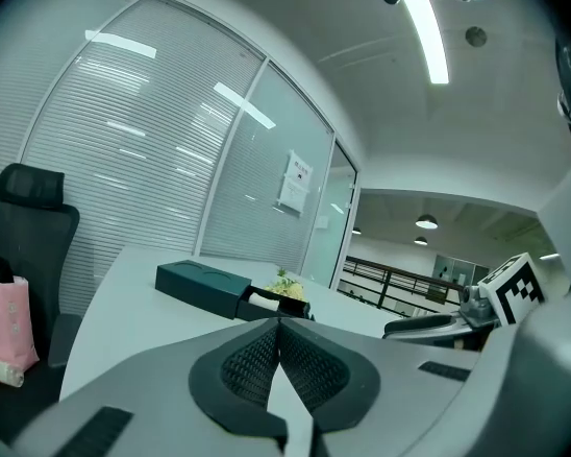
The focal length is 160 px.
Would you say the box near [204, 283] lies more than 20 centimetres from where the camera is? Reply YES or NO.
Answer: YES.
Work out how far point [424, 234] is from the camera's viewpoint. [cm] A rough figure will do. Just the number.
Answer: 319
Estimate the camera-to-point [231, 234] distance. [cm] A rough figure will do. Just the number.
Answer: 106
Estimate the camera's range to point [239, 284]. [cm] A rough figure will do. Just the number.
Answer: 41
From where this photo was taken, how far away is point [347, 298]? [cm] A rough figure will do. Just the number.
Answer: 78
